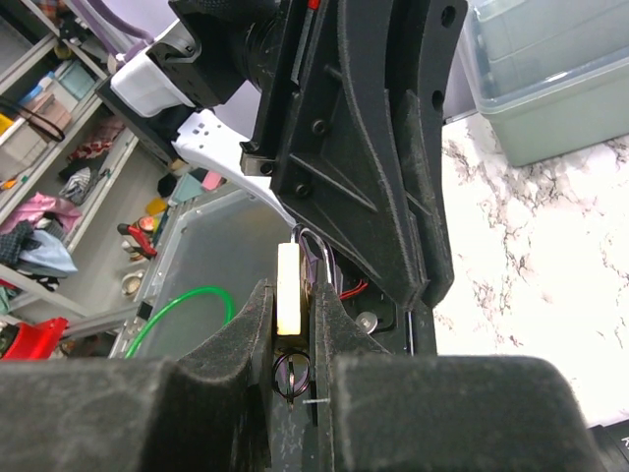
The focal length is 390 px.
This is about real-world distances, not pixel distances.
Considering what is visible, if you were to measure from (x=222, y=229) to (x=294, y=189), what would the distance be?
2.056ft

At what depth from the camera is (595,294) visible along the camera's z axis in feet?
1.153

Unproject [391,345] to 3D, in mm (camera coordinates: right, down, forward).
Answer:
(83, 120, 431)

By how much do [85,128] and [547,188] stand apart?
9.240 ft

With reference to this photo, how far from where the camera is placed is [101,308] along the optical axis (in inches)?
91.05

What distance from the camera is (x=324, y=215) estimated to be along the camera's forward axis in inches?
6.71

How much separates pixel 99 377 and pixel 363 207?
0.123 m

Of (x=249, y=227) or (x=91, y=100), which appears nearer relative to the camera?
(x=249, y=227)

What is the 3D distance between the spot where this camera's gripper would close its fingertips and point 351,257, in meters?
0.024

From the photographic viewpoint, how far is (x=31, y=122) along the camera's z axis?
6.086 feet

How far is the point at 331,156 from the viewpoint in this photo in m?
0.161

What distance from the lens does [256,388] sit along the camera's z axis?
2.58 inches

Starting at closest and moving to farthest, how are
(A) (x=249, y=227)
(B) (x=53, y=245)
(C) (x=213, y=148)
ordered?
(C) (x=213, y=148)
(A) (x=249, y=227)
(B) (x=53, y=245)

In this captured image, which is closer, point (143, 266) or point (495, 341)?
point (495, 341)

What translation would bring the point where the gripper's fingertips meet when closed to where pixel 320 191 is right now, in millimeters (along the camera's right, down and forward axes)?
(7, -41, 23)

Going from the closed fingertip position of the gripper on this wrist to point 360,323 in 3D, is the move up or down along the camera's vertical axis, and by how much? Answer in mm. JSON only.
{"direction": "down", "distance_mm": 81}

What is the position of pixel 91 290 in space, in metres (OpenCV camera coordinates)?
(-1.348, 0.309, 2.281)

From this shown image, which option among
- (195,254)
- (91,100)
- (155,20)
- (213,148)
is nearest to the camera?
(213,148)

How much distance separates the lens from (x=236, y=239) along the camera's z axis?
0.728m

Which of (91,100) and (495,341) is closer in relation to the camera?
(495,341)

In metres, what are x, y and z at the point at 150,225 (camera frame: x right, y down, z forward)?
(-1.113, -0.088, 2.562)

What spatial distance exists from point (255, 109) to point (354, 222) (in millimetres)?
596

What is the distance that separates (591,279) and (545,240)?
6.2 cm

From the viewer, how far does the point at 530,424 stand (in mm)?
30

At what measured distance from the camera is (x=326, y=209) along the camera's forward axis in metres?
0.170

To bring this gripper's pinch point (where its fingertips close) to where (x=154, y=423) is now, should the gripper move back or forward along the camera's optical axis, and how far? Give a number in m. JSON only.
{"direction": "back", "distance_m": 0.115}

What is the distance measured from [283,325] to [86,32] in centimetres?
259.8
